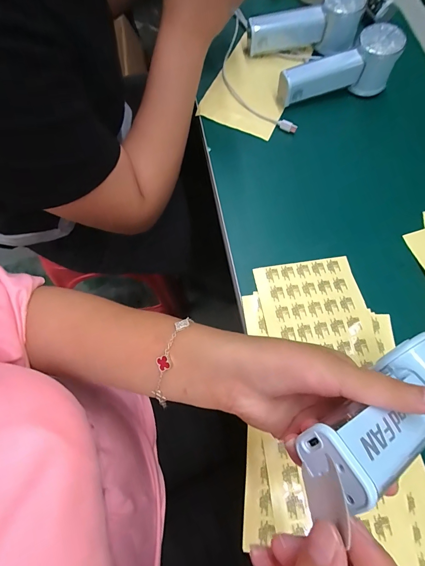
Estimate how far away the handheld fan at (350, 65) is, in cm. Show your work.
Opposite edges: (278, 103), (406, 37)
Real span ≈ 18.4 cm
Span in pixels = √((406 - 278)² + (103 - 37)²) = 144 px
Focal length ≈ 310 px
Depth = focal length · real span / span in pixels = 310 · 18.4 / 144 = 39.6 cm
